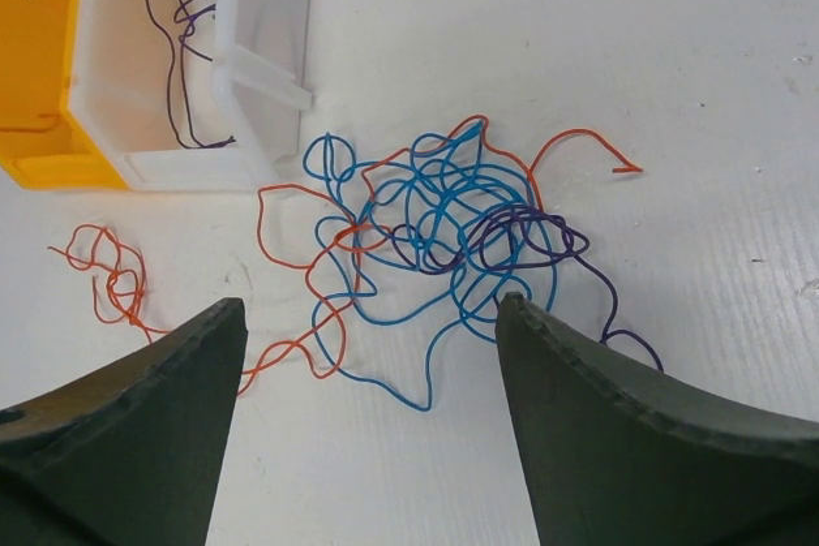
Input: To look directly at the white bin at pixel (249, 97), should a person sharing the camera's viewpoint turn left or right?
Output: left
Input: Does the yellow bin at pixel (14, 119) appear somewhere other than right of the photo's centre?
Output: yes
